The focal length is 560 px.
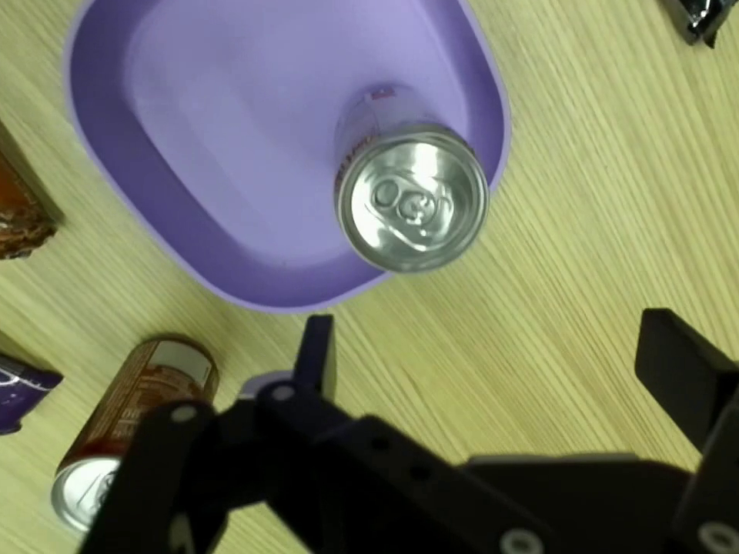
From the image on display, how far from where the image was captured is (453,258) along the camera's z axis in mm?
209

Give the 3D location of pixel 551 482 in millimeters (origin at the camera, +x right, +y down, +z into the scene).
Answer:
(30, 34, 93)

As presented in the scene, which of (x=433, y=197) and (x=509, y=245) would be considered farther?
(x=509, y=245)

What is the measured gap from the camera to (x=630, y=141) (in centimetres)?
30.5

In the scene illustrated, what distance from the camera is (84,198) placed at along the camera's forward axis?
30.8cm

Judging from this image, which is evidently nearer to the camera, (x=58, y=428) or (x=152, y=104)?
(x=152, y=104)

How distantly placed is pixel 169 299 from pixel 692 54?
0.315 metres

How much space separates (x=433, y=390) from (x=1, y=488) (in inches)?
11.77

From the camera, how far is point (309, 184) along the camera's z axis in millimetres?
306

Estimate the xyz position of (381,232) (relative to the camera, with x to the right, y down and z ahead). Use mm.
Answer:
(4, -16, 204)

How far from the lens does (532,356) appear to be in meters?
0.364

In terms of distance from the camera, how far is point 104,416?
27.7 cm

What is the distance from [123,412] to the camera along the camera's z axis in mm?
276

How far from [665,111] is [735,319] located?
151 mm

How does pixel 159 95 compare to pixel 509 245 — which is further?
pixel 509 245

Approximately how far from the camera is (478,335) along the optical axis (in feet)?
1.165

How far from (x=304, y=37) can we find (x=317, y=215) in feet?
0.300

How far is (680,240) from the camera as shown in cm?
33.2

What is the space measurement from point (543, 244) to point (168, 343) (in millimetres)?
228

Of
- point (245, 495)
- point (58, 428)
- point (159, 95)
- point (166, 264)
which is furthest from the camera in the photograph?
point (58, 428)

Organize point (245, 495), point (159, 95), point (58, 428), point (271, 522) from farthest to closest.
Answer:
point (271, 522)
point (58, 428)
point (159, 95)
point (245, 495)

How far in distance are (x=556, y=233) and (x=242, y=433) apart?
259 millimetres

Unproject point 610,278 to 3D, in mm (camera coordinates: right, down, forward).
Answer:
(147, 1, 341)
